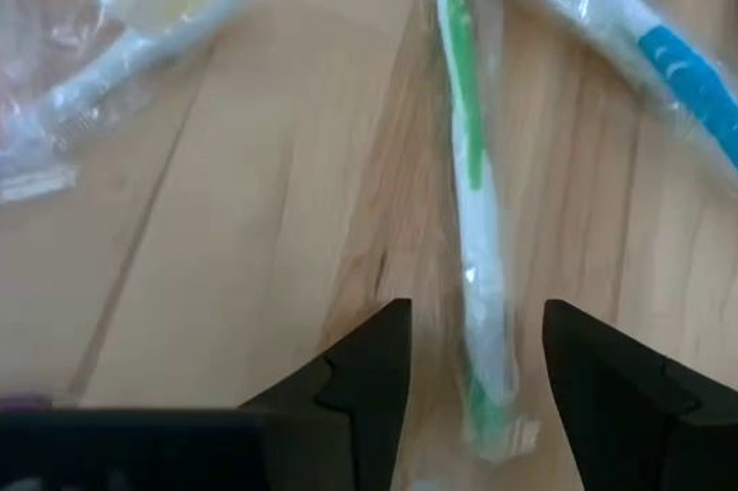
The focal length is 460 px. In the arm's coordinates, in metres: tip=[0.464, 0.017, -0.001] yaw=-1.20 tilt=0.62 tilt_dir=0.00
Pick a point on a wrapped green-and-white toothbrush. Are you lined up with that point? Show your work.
Wrapped green-and-white toothbrush: pixel (469, 252)
Spot straight below the gripper: (472, 318)
Offset right in the picture ~ -0.001 m
Offset up in the picture ~ 0.017 m
Picture right, in the arm's axes = (cos(yaw), sin(yaw)) = (cos(-1.20), sin(-1.20)) = (0.362, -0.932)
Picture up, in the arm's axes = (-sin(yaw), cos(yaw)) = (0.932, 0.362)
Move = offset right * picture right + offset up * picture up = -0.001 * (0.362, -0.932) + 0.017 * (0.932, 0.362) = (0.015, 0.007) m
Target = tip + move = (0.464, 0.017) + (0.015, 0.007) = (0.479, 0.024) m
Distance to move = sqrt(0.015**2 + 0.007**2) = 0.017 m
Lined up (within 0.02 m)? 0.017 < 0.02, so yes
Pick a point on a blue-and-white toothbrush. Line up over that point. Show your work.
Blue-and-white toothbrush: pixel (717, 118)
Spot straight below the gripper: (472, 318)
Offset right in the picture ~ 0.068 m
Offset up in the picture ~ 0.055 m
Picture right, in the arm's axes = (cos(yaw), sin(yaw)) = (cos(-1.20), sin(-1.20)) = (0.362, -0.932)
Picture up, in the arm's axes = (-sin(yaw), cos(yaw)) = (0.932, 0.362)
Move = offset right * picture right + offset up * picture up = 0.068 * (0.362, -0.932) + 0.055 * (0.932, 0.362) = (0.076, -0.043) m
Target = tip + move = (0.464, 0.017) + (0.076, -0.043) = (0.540, -0.026) m
Distance to move = sqrt(0.076**2 + (-0.043)**2) = 0.087 m
Already lined up (within 0.02 m)? 0.087 >= 0.02, so no
